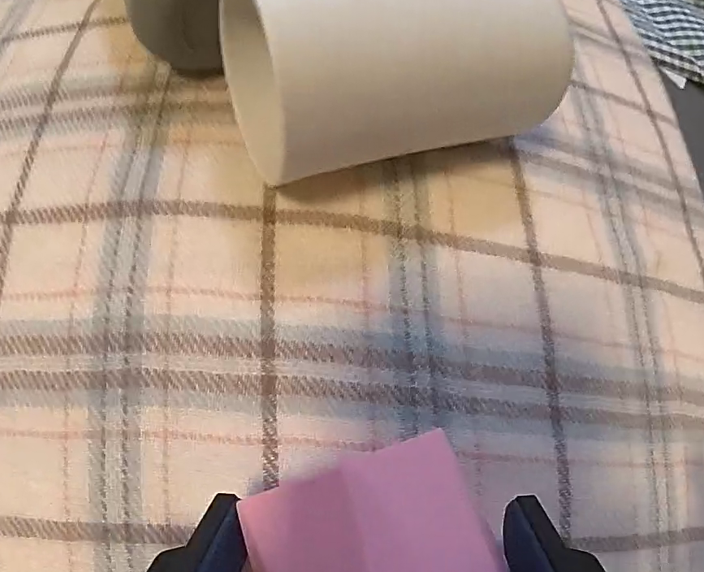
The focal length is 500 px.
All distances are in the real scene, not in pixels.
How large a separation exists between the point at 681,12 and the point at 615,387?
0.80 metres

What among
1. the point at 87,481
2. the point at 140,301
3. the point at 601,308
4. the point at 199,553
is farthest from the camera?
the point at 601,308

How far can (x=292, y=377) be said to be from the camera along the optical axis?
0.14m

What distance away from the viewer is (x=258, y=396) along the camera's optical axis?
0.14m

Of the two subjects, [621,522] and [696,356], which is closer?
[621,522]

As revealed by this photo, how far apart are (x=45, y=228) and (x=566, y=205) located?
0.19m

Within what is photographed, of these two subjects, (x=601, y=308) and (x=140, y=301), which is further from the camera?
(x=601, y=308)

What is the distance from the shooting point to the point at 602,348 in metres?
0.16

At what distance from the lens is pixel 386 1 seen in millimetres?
115

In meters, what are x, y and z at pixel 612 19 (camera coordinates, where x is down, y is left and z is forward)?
(-0.176, -0.157, 0.252)

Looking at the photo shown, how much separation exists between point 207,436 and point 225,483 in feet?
0.05

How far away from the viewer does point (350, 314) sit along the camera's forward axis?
153 millimetres

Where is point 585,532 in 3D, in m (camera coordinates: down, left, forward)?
(0.079, -0.078, 0.138)

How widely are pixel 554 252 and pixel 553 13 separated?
0.286ft

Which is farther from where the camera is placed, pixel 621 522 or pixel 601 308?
pixel 601 308

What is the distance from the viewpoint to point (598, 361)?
16.2cm

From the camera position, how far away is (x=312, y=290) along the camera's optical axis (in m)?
0.15

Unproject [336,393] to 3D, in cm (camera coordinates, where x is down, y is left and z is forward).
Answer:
(3.1, 0.5, 14.3)

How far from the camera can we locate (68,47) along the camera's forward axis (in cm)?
17.8

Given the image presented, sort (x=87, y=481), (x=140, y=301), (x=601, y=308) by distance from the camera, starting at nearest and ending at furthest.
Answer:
(x=87, y=481), (x=140, y=301), (x=601, y=308)

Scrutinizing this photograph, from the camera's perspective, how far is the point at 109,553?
115mm

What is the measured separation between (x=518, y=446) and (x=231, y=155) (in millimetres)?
136

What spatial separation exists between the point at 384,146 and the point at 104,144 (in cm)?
10.1
